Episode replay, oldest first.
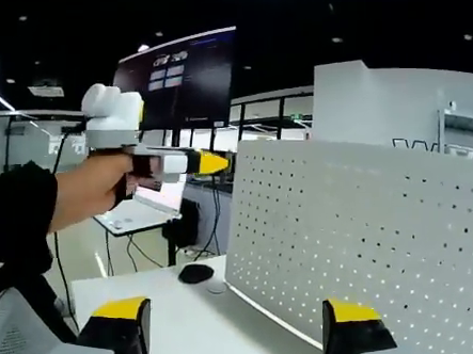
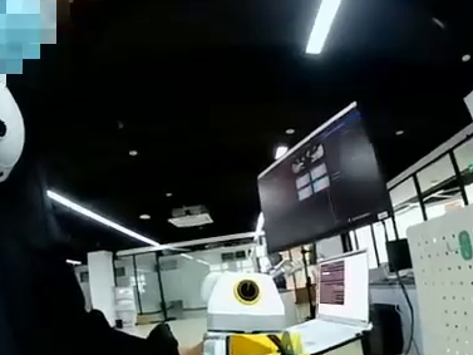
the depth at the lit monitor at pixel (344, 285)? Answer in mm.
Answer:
777 millimetres
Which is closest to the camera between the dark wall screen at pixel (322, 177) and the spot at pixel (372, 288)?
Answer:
the dark wall screen at pixel (322, 177)
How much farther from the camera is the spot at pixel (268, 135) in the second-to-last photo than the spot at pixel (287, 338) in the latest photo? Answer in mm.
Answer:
4340 millimetres
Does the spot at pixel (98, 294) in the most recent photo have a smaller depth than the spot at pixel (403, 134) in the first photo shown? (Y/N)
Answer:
N
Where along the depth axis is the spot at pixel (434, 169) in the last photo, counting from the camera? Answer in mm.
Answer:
3516 millimetres
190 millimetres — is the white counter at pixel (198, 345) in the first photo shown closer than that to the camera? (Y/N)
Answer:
N
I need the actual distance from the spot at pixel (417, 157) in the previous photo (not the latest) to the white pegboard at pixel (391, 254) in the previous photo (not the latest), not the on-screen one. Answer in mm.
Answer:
139 millimetres
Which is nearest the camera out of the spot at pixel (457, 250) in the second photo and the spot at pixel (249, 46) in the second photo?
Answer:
the spot at pixel (457, 250) in the second photo
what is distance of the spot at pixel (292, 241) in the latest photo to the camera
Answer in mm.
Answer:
924 millimetres
